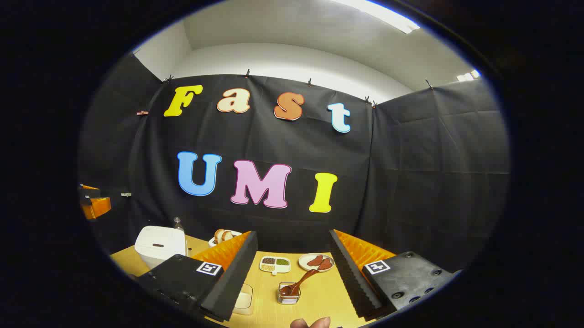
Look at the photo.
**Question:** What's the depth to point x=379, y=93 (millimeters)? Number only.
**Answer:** 1435

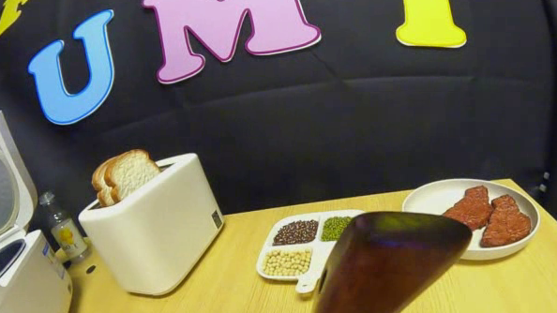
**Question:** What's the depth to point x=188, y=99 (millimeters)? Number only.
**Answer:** 627

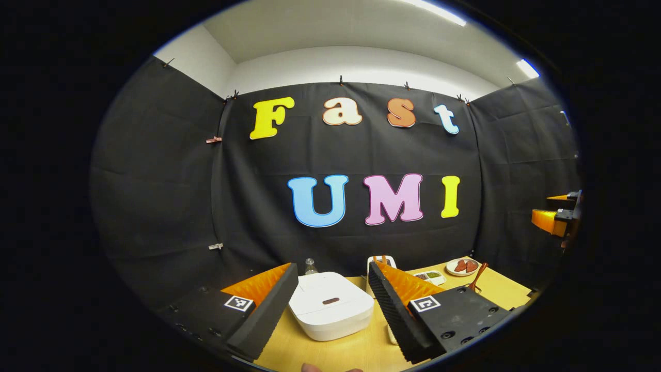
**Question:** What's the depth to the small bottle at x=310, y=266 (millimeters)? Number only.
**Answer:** 674

